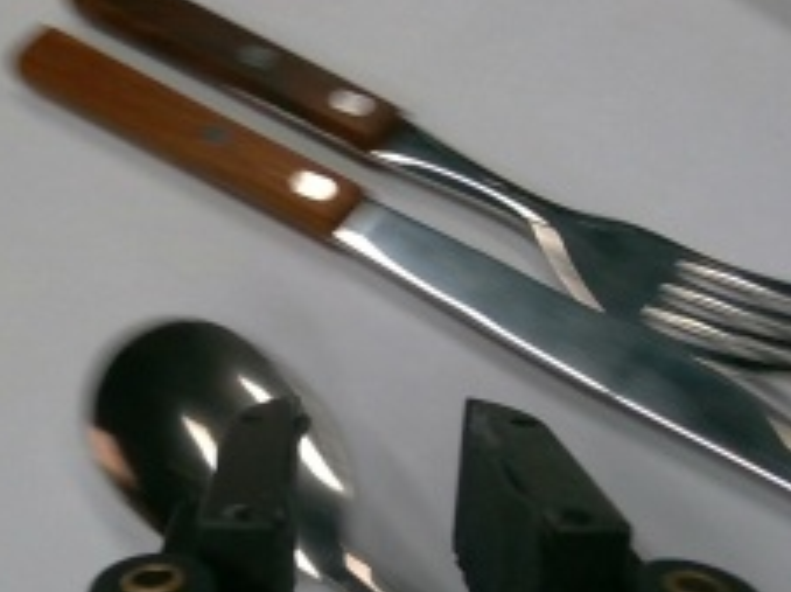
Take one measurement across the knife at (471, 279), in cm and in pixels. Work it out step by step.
True size ≈ 1.3 cm
Endpoints: (455, 312), (484, 256)
Size in the image = √((484 - 455)² + (312 - 256)²) = 63 px
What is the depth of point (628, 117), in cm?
16.3
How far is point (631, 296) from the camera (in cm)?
14.2
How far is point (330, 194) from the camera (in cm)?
15.2
